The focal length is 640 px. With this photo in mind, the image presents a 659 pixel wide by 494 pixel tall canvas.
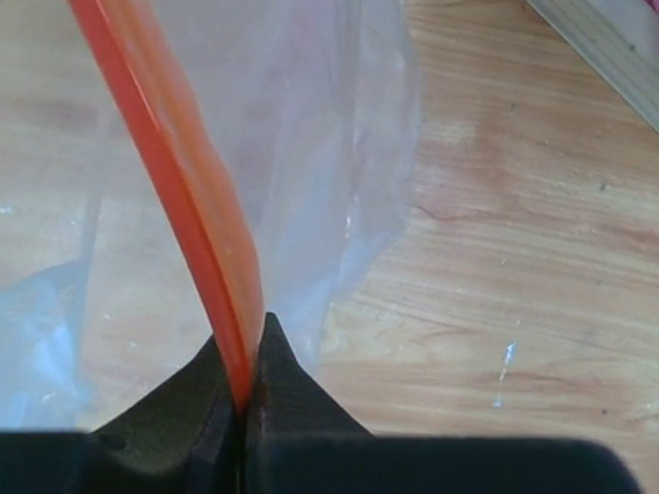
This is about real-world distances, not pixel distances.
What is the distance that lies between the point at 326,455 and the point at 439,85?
31.2cm

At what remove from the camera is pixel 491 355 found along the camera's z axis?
371 millimetres

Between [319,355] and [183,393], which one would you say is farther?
[319,355]

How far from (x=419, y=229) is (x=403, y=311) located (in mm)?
47

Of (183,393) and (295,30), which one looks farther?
(295,30)

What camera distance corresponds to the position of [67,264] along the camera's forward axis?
1.099 feet

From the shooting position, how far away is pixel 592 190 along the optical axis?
0.348 meters

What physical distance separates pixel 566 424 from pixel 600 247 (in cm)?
10.9

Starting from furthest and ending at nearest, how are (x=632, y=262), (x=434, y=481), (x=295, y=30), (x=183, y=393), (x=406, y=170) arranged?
(x=632, y=262) → (x=406, y=170) → (x=295, y=30) → (x=183, y=393) → (x=434, y=481)

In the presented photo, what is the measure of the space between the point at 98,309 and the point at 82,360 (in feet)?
0.109

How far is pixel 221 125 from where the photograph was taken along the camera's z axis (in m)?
0.323

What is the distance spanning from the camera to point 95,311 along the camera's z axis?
0.344 metres

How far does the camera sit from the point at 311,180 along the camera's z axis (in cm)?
33.5

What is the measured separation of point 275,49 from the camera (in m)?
0.315

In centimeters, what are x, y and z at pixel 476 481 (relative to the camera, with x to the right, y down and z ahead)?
(0.7, 1.2, 3.3)

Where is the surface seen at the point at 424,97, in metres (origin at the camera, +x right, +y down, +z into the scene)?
(0.048, -0.076, 0.327)

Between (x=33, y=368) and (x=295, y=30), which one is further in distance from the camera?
(x=33, y=368)

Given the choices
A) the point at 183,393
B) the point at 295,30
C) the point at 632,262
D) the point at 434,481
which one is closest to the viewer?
the point at 434,481

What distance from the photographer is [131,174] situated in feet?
1.066

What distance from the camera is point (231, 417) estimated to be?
0.086 m

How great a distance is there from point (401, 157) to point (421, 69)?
4.5 centimetres

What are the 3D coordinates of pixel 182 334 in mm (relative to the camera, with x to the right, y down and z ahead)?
(-83, 49, 352)

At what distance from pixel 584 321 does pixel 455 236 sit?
92 mm
